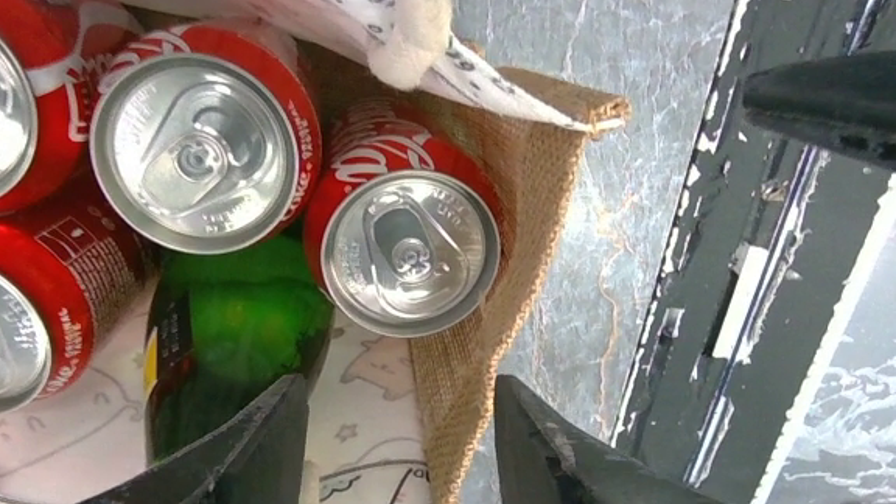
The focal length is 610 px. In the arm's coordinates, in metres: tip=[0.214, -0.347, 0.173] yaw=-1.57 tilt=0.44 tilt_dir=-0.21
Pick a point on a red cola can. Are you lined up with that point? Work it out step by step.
Red cola can: pixel (2, 55)
Spot straight below the gripper: (385, 307)
Error right in the picture ≈ -0.092 m
Error up in the picture ≈ 0.074 m
Picture right, in the arm's axes = (cos(yaw), sin(yaw)) = (cos(-1.57), sin(-1.57)) = (0.001, -1.000)
Picture up, in the arm's axes = (-sin(yaw), cos(yaw)) = (1.000, 0.001)
Move = error right × picture right + error up × picture up = -0.092 × (0.001, -1.000) + 0.074 × (1.000, 0.001) = (0.074, 0.092) m
New position = tip + move = (0.214, -0.347) + (0.074, 0.092) = (0.288, -0.255) m
Distance to move = √(0.074² + 0.092²) = 0.118 m
Lined up (within 0.02 m)? 0.118 ≥ 0.02, so no
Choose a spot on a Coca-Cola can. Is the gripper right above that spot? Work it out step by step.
Coca-Cola can: pixel (206, 140)
Spot straight below the gripper: (385, 307)
Error right in the picture ≈ -0.047 m
Error up in the picture ≈ 0.052 m
Picture right, in the arm's axes = (cos(yaw), sin(yaw)) = (cos(-1.57), sin(-1.57)) = (0.001, -1.000)
Picture up, in the arm's axes = (-sin(yaw), cos(yaw)) = (1.000, 0.001)
Move = error right × picture right + error up × picture up = -0.047 × (0.001, -1.000) + 0.052 × (1.000, 0.001) = (0.052, 0.047) m
New position = tip + move = (0.214, -0.347) + (0.052, 0.047) = (0.266, -0.300) m
Distance to move = √(0.052² + 0.047²) = 0.070 m
Lined up (within 0.02 m)? 0.070 ≥ 0.02, so no
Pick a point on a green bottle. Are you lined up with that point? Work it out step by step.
Green bottle: pixel (240, 319)
Spot straight below the gripper: (385, 307)
Error right in the picture ≈ -0.045 m
Error up in the picture ≈ -0.004 m
Picture right, in the arm's axes = (cos(yaw), sin(yaw)) = (cos(-1.57), sin(-1.57)) = (0.001, -1.000)
Picture up, in the arm's axes = (-sin(yaw), cos(yaw)) = (1.000, 0.001)
Move = error right × picture right + error up × picture up = -0.045 × (0.001, -1.000) + (-0.004) × (1.000, 0.001) = (-0.004, 0.045) m
New position = tip + move = (0.214, -0.347) + (-0.004, 0.045) = (0.210, -0.302) m
Distance to move = √((-0.004)² + 0.045²) = 0.045 m
Lined up (within 0.02 m)? 0.045 ≥ 0.02, so no
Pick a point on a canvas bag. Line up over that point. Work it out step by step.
Canvas bag: pixel (36, 459)
Spot straight below the gripper: (385, 307)
Error right in the picture ≈ -0.122 m
Error up in the picture ≈ -0.055 m
Picture right, in the arm's axes = (cos(yaw), sin(yaw)) = (cos(-1.57), sin(-1.57)) = (0.001, -1.000)
Picture up, in the arm's axes = (-sin(yaw), cos(yaw)) = (1.000, 0.001)
Move = error right × picture right + error up × picture up = -0.122 × (0.001, -1.000) + (-0.055) × (1.000, 0.001) = (-0.055, 0.122) m
New position = tip + move = (0.214, -0.347) + (-0.055, 0.122) = (0.159, -0.225) m
Distance to move = √((-0.055)² + 0.122²) = 0.134 m
Lined up to begin with (within 0.02 m)? 0.134 ≥ 0.02, so no
